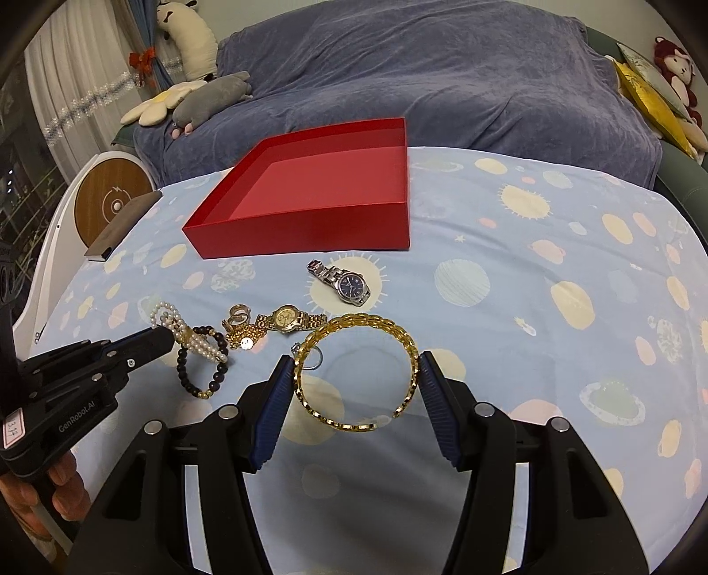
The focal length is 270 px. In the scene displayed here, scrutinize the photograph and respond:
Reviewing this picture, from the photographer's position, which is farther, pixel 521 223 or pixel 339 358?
pixel 521 223

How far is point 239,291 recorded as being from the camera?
0.790ft

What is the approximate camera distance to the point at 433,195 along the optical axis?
0.285 meters

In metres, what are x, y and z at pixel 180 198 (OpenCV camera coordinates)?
(-0.340, -0.174, 0.435)

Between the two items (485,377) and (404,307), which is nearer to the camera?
(485,377)

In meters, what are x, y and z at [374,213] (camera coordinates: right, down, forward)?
(0.016, -0.059, 0.212)

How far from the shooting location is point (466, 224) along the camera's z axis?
0.809ft

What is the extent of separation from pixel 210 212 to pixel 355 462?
1.020 ft

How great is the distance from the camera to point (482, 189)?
28.4cm

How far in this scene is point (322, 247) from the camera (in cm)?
24.9

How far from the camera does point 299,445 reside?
148mm

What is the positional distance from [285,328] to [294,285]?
50 millimetres

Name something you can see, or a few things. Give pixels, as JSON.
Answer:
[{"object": "dark bead bracelet", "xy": [199, 367]}, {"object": "gold cuff bangle", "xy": [354, 376]}]

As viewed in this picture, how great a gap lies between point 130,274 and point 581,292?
0.552 metres

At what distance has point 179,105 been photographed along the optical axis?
0.852m

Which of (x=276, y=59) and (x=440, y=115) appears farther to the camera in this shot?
(x=276, y=59)

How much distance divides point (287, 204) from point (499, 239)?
247 mm

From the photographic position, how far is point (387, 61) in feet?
2.704
